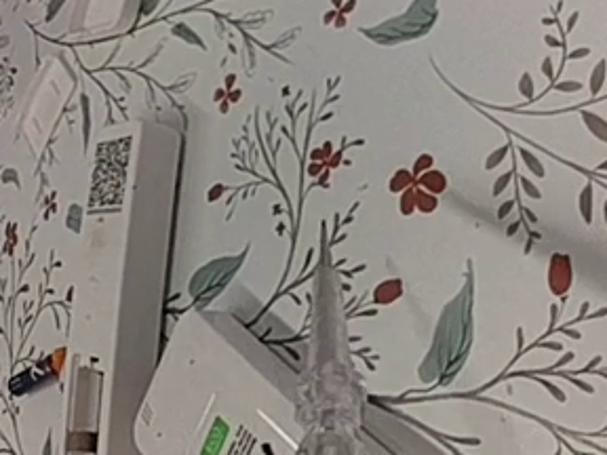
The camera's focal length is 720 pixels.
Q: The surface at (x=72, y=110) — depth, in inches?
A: Estimated at 13.3 in.
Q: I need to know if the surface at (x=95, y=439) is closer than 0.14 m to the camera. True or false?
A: False
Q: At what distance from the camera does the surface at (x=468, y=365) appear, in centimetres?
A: 17.1 cm, roughly.
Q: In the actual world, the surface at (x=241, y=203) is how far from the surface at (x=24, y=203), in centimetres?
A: I'd say 17.4 cm.
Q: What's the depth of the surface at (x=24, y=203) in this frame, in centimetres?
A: Somewhere near 35.9 cm.
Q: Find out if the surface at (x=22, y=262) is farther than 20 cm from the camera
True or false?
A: True
